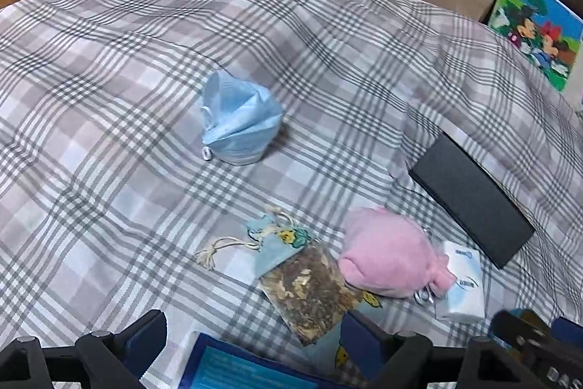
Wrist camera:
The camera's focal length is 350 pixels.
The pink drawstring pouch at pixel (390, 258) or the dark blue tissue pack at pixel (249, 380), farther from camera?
The pink drawstring pouch
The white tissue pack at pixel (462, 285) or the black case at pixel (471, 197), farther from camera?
The black case
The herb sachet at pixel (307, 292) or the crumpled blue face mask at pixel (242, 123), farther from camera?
The crumpled blue face mask
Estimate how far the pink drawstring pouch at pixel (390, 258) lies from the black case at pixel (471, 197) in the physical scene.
17.0cm
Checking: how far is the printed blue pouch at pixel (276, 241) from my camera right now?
25.5cm
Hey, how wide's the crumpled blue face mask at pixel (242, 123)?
7.5cm
